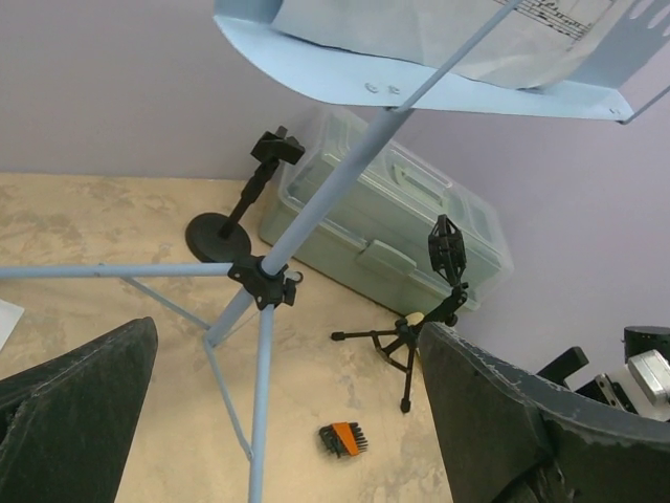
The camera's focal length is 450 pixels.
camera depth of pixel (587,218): 83 cm
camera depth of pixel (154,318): 58 cm
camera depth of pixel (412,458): 68 cm
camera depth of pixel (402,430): 71 cm
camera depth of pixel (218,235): 71 cm
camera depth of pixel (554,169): 86 cm
